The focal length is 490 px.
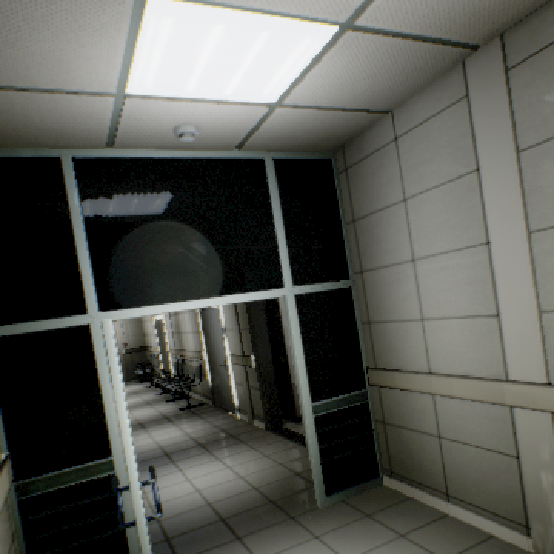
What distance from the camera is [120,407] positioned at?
3019 mm

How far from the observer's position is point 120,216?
161 inches

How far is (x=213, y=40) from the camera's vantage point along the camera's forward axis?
2.70 m

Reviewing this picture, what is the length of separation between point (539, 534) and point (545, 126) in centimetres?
256

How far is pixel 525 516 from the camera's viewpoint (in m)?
3.02

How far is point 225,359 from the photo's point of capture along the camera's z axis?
30.6 ft

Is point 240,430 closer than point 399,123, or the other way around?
point 399,123

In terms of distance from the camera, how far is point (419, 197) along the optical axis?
12.3 ft

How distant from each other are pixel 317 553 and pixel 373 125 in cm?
348

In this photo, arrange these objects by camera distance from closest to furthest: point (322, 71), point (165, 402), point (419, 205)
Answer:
point (322, 71) → point (419, 205) → point (165, 402)

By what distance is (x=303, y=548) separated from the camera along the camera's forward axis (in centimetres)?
370

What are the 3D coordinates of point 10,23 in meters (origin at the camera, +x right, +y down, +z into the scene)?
(-1.13, -1.08, 2.43)

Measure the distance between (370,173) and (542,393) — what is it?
7.81 ft

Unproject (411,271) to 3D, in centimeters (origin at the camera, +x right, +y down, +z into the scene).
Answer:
(112, -4, 392)

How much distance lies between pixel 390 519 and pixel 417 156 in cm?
295

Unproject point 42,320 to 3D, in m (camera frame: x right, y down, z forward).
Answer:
(-1.64, 0.34, 3.80)

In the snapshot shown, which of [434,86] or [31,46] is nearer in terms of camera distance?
[31,46]

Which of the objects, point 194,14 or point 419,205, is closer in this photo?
point 194,14

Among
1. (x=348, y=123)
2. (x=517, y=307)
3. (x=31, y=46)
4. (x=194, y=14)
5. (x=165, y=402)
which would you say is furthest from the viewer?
(x=165, y=402)

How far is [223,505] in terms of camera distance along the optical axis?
4923mm

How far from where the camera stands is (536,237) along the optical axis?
2.78 metres

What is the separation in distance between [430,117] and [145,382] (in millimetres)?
16027

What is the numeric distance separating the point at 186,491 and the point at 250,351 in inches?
111
